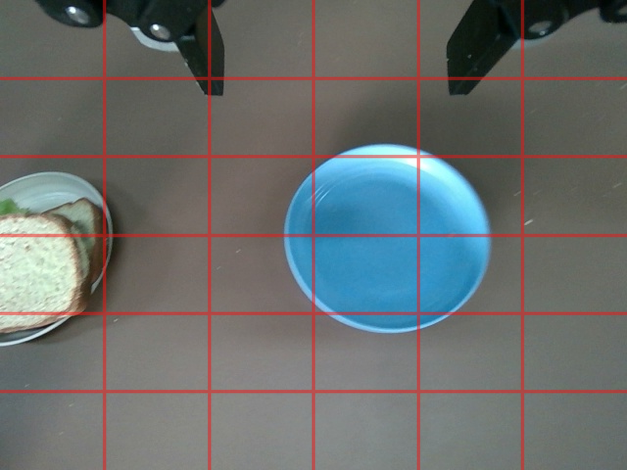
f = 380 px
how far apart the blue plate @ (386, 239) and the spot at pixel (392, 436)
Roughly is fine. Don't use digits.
Seven inches.
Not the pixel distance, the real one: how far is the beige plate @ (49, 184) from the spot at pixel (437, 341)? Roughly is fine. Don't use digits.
Eighteen inches.
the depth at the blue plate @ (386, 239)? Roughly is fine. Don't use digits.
Fifteen inches.
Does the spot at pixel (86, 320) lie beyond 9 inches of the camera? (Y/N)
Y.
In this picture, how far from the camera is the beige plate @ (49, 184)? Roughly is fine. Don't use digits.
Eighteen inches.
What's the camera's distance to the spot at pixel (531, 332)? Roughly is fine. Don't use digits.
Fourteen inches.
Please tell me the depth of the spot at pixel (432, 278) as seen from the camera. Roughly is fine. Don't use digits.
Fifteen inches.
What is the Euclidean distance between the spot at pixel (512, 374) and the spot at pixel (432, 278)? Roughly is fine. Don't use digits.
Four inches.
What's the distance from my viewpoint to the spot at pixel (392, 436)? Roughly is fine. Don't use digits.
Thirteen inches.
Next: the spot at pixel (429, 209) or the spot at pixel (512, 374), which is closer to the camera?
The spot at pixel (512, 374).
